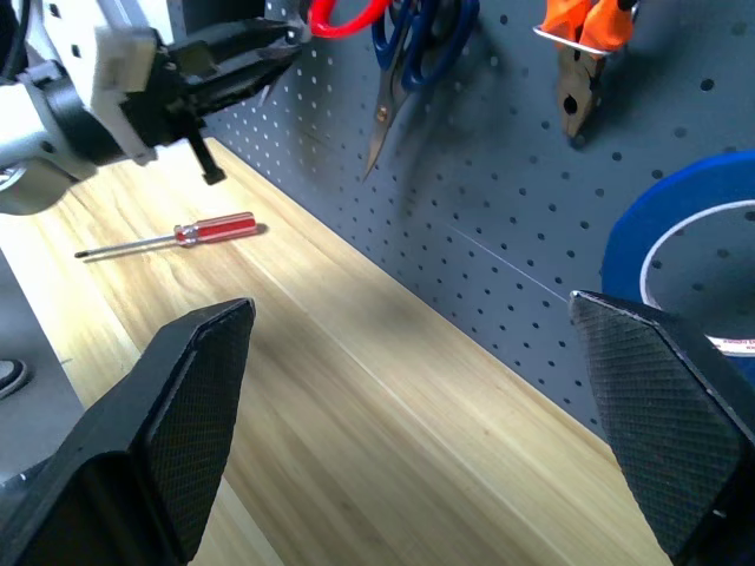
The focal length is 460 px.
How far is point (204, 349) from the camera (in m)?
0.076
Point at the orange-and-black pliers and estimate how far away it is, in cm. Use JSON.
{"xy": [588, 32], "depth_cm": 21.6}
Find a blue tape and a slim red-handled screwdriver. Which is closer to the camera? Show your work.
Blue tape: pixel (716, 182), depth ≈ 20.3 cm
Slim red-handled screwdriver: pixel (240, 224), depth ≈ 51.5 cm
Compare the depths: 20.3 < 51.5
Closer: blue tape
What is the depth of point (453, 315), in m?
0.449
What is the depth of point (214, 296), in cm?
44.9
